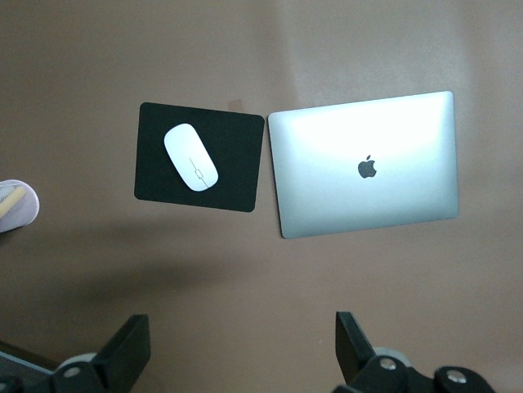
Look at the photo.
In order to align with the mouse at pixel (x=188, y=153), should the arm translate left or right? left
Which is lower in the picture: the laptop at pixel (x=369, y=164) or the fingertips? The fingertips
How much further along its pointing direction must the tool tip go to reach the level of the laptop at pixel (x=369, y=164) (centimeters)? 37.0
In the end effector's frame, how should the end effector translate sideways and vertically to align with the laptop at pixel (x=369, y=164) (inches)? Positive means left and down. [-7.3, -3.5]
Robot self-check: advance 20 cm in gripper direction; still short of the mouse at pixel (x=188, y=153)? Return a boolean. True
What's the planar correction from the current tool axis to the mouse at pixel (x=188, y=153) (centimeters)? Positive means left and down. [11.1, -10.6]
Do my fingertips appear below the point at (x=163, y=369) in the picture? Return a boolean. False
